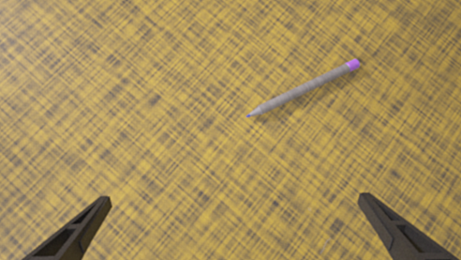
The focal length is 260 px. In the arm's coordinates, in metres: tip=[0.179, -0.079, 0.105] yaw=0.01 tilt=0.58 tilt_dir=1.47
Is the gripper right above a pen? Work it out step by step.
Pen: pixel (304, 88)
Spot straight below the gripper: (225, 186)
Error right in the picture: about 0.058 m
Error up in the picture: about 0.069 m
Picture right, in the arm's axes = (cos(yaw), sin(yaw)) = (cos(0.01), sin(0.01)) = (1.000, 0.010)
Picture up, in the arm's axes = (-sin(yaw), cos(yaw)) = (-0.010, 1.000)
Move = error right * picture right + error up * picture up = 0.058 * (1.000, 0.010) + 0.069 * (-0.010, 1.000) = (0.057, 0.070) m
Goal = tip + move = (0.179, -0.079) + (0.057, 0.070) = (0.236, -0.009) m
Distance to move = sqrt(0.057^2 + 0.070^2) = 0.090 m
Lined up (within 0.02 m)? 0.090 >= 0.02, so no
